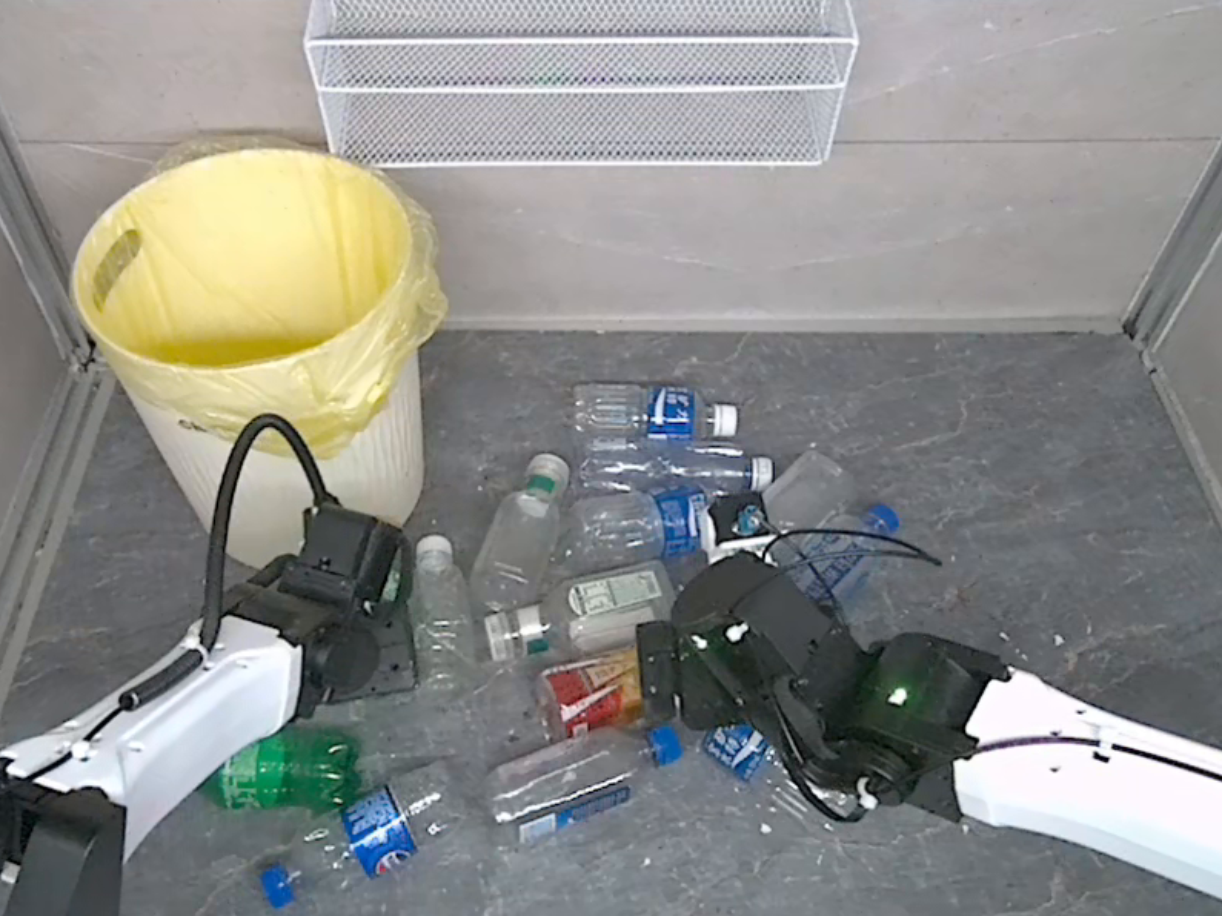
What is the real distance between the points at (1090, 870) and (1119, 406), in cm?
50.8
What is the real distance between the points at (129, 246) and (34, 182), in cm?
26.7
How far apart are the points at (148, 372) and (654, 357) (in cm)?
56.9
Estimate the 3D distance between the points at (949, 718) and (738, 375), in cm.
68.3
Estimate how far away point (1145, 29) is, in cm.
100.1
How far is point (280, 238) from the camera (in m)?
0.981
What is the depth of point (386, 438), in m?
0.943
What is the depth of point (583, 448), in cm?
108.0
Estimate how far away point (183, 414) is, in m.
0.833
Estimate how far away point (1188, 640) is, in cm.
99.9
